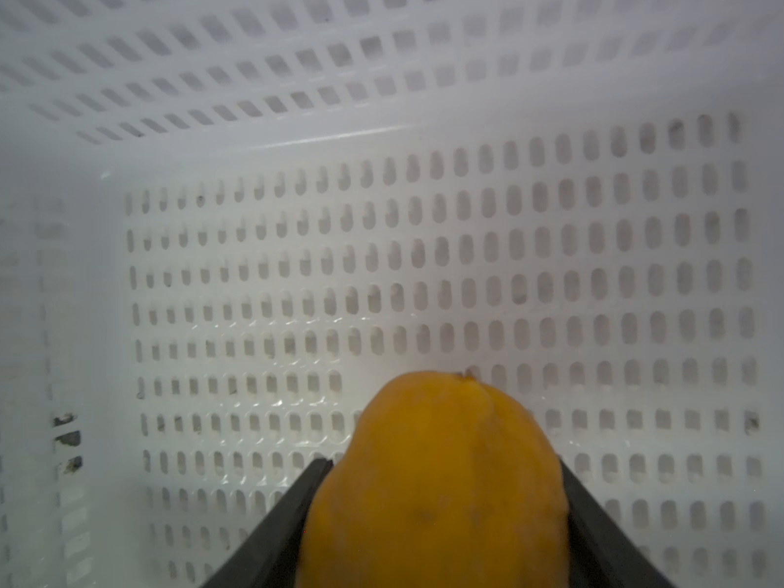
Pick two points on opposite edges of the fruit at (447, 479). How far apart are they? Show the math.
Real size ≈ 5.2 cm
Endpoints: (324, 479), (562, 479)
Apparent size = 562 − 324 = 238 px
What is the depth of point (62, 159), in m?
0.137
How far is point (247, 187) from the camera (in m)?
0.143
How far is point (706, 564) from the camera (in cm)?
11.9
